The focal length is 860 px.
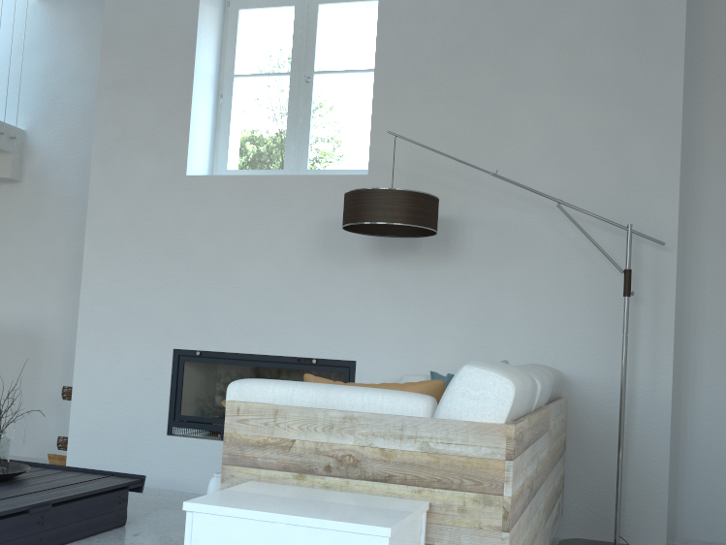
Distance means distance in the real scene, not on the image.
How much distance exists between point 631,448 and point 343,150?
2.33 meters

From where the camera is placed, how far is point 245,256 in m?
4.90

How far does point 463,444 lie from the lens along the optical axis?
219 centimetres

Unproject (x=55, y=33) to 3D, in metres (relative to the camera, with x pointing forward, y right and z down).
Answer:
(6.09, -2.17, -1.69)

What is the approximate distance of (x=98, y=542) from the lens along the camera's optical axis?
3537 millimetres

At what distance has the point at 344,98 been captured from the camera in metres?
5.17

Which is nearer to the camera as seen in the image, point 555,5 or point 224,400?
point 555,5

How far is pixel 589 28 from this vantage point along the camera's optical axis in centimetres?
447

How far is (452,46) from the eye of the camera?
468 cm

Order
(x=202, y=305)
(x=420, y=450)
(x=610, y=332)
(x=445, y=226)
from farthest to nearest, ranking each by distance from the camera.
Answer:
(x=202, y=305) → (x=445, y=226) → (x=610, y=332) → (x=420, y=450)

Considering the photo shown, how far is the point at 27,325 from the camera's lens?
5909 millimetres

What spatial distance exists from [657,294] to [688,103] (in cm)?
115

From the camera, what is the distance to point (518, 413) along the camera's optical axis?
2.45 meters

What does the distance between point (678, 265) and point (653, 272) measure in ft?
1.39

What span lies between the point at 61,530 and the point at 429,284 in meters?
2.18

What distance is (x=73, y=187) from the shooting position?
5.92 m

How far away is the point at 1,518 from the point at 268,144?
2844 mm

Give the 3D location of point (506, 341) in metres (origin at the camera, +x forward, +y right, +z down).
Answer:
(4.42, 0.74, 0.36)

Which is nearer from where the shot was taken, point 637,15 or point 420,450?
point 420,450

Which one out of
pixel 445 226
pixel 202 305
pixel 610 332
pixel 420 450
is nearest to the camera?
pixel 420 450

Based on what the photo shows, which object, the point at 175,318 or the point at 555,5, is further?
the point at 175,318

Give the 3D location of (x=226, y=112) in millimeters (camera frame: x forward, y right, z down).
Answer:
(5384, -855, -1002)

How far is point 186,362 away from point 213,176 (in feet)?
3.59
